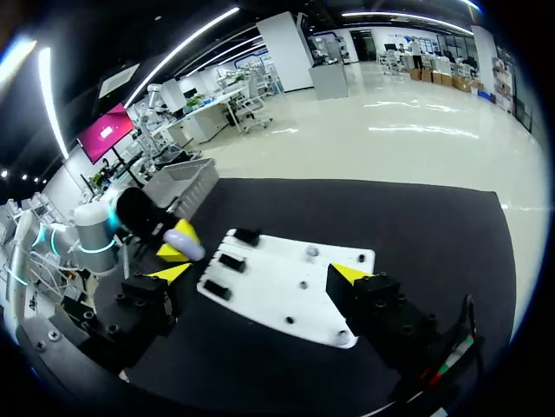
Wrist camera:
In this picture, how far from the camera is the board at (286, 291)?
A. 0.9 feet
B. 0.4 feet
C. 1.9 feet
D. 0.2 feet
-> A
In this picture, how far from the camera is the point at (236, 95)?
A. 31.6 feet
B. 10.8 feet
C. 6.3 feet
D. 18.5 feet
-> B
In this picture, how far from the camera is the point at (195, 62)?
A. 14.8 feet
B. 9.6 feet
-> A
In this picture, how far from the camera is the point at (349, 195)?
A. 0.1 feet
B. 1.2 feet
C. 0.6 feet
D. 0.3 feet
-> B
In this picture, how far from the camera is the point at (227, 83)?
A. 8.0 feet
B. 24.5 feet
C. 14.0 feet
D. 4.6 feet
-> C
